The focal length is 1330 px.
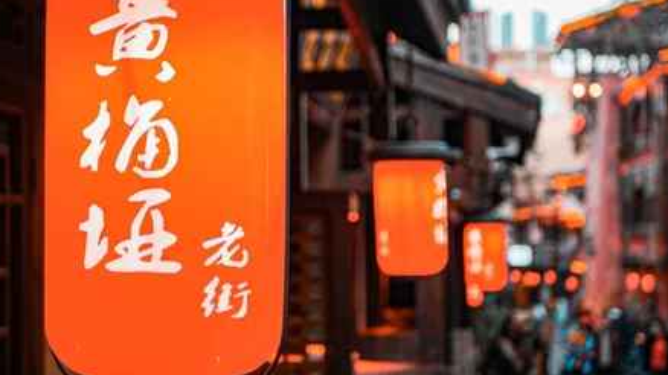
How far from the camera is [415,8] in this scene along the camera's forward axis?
893 centimetres

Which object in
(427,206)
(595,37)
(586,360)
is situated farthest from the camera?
(595,37)

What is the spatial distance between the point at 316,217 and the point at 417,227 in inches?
155

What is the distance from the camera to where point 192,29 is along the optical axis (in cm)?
318

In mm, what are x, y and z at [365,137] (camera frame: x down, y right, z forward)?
(-659, 416, 17660)

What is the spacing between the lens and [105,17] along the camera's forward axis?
10.4ft

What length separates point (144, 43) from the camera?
3.14 metres

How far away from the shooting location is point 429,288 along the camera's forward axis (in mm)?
18605

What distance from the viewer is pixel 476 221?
68.5ft

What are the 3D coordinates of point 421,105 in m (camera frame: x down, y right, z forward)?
(-1.16, 1.24, 18.79)

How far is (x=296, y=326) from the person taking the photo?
876 cm

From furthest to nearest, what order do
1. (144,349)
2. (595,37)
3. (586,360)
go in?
(595,37), (586,360), (144,349)

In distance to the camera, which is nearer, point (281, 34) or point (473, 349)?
point (281, 34)

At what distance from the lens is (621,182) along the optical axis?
6686 cm

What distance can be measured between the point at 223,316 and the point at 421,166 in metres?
9.42

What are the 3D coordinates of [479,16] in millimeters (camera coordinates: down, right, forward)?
(-4060, 3446, 31361)

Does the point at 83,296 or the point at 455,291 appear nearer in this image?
the point at 83,296

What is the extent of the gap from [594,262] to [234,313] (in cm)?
6640

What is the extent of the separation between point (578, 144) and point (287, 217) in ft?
150

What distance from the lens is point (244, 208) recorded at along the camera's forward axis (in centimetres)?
320

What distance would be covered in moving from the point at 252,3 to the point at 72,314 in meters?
0.87

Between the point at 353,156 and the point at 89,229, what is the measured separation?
14.7m
